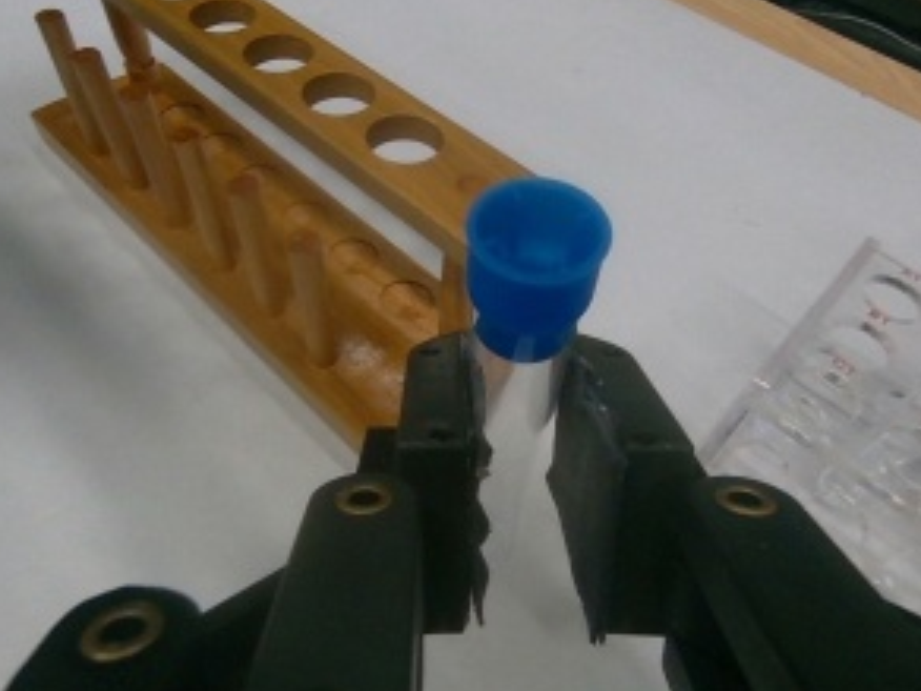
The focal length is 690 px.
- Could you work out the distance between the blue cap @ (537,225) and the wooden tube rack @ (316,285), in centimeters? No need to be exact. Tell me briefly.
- Looks like 14 centimetres.
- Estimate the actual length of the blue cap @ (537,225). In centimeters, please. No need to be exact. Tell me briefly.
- Around 2 centimetres long.
